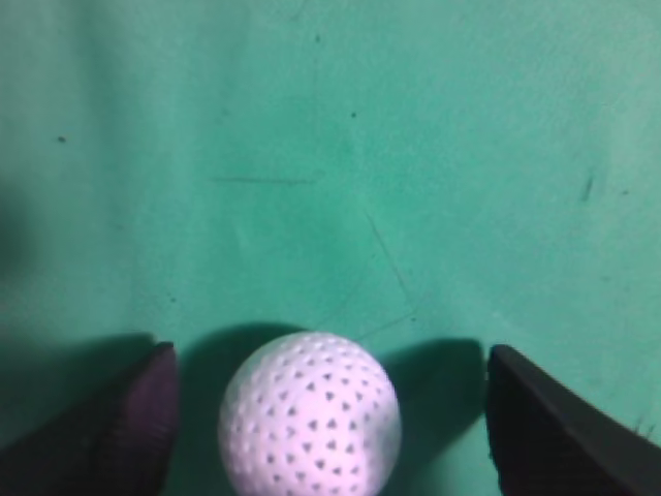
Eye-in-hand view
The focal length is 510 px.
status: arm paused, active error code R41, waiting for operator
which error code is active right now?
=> the active error code is R41.
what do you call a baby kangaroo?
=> a joey
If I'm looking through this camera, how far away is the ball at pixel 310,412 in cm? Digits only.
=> 10.5
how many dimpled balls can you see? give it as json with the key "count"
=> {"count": 1}
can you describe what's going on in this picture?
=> a dimpled ball that looks like a golf ball sits at the bottom of the view, between two dark, blurry gripper fingers. the surface behind it is plain apart from some scratches and small dark specks, and shadows fall on both sides of the ball.
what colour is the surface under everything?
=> it's green, with a slight teal tint.
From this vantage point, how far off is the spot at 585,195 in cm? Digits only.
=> 13.0
